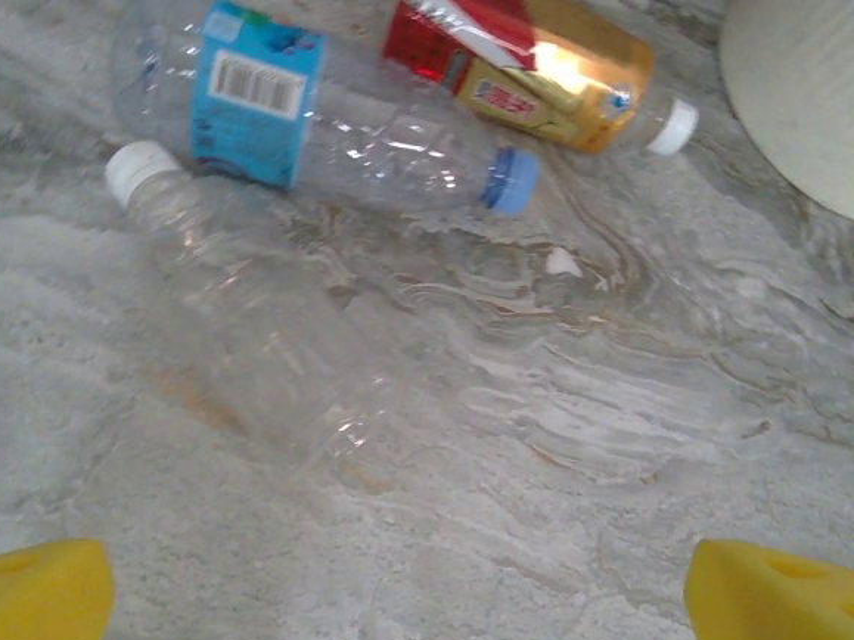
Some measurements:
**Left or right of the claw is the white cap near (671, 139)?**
right

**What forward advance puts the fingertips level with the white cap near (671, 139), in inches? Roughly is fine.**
11

